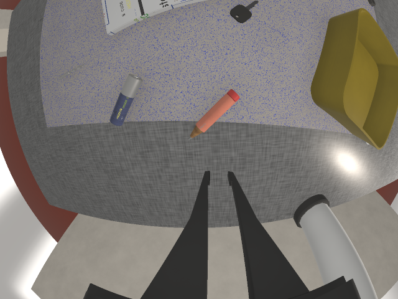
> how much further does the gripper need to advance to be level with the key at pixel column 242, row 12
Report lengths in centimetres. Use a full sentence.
Only counting the approach direction, the key at pixel column 242, row 12 is forward of the fingertip plane by 7.0 cm.
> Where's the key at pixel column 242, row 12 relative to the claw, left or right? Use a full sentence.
Relative to the end effector, the key at pixel column 242, row 12 falls on the right.
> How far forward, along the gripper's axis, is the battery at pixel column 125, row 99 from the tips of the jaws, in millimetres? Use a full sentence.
Looking down the gripper's axis, the fingertips are behind the battery at pixel column 125, row 99 by 54 mm.
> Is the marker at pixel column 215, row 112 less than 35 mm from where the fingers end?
no
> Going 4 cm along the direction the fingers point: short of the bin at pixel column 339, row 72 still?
no
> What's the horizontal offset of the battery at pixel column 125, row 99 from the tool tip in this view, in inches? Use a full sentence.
The TCP must translate sideways to align with the battery at pixel column 125, row 99, by 4.5 in to the left.
